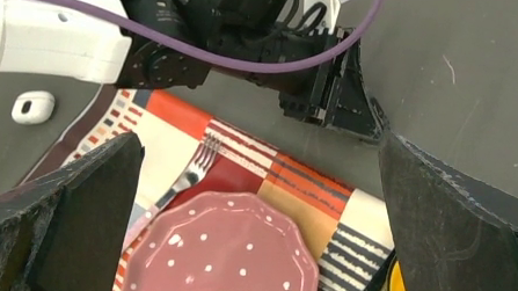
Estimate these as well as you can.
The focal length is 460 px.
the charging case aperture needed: 0.052 m
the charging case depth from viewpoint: 0.591 m
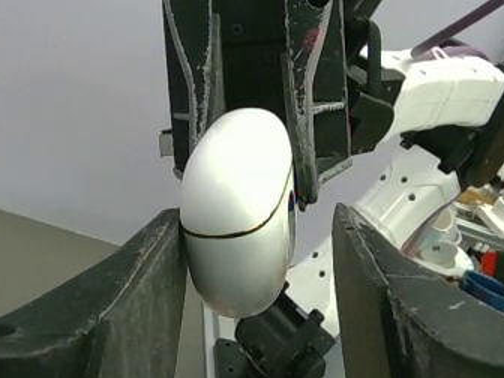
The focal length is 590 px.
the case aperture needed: 0.026 m
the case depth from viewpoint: 0.129 m
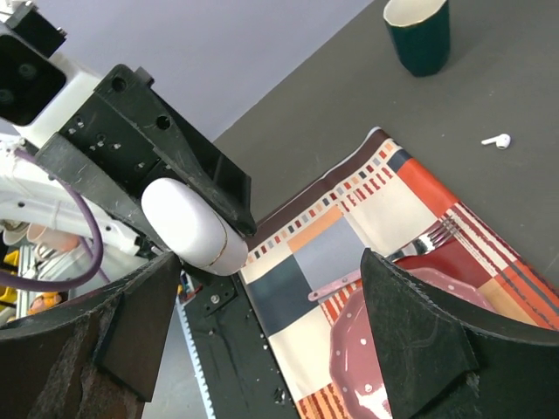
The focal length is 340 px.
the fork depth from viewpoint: 0.433 m
